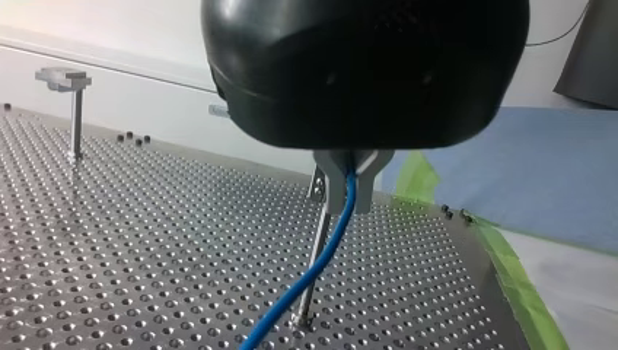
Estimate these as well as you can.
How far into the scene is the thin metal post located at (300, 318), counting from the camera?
Roughly 34.9 cm.
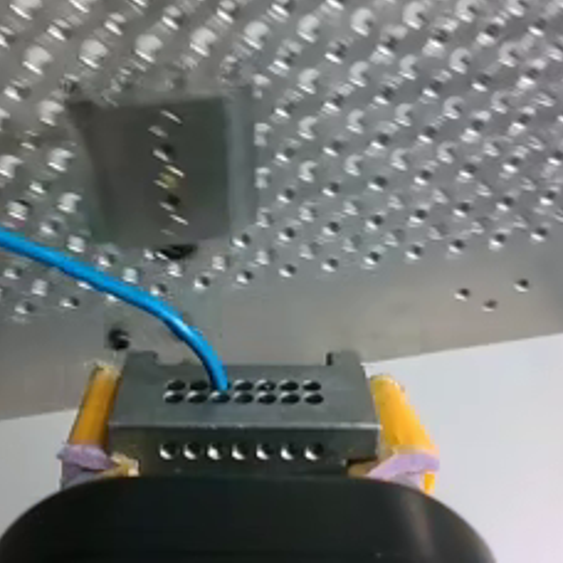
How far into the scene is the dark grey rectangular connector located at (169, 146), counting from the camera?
Roughly 17.2 cm.
